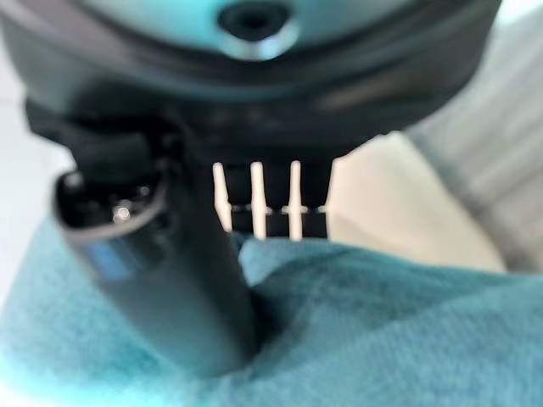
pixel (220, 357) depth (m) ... 0.093
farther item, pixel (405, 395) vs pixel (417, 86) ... pixel (405, 395)
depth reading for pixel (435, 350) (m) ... 0.088
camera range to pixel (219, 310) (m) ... 0.082
